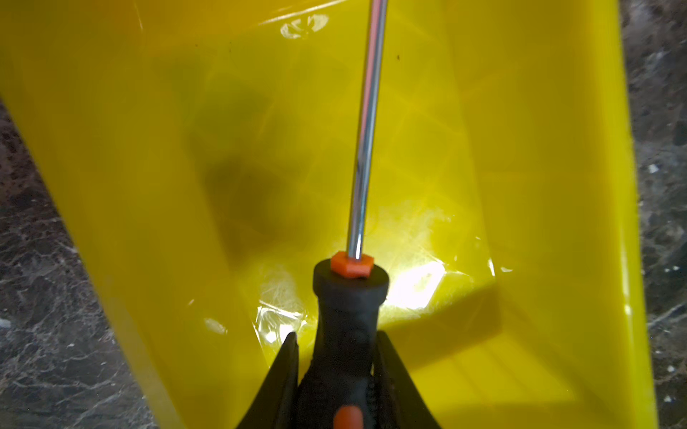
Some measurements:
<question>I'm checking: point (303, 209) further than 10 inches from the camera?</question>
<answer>nope</answer>
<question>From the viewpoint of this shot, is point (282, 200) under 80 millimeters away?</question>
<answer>nope</answer>
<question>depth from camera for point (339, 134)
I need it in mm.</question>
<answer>Somewhere near 139 millimeters.</answer>
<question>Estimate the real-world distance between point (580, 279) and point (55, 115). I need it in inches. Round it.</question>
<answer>I get 7 inches.</answer>
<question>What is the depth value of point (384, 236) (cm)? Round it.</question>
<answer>That's 15 centimeters.</answer>
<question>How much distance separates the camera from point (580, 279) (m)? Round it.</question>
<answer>Around 0.10 meters.</answer>
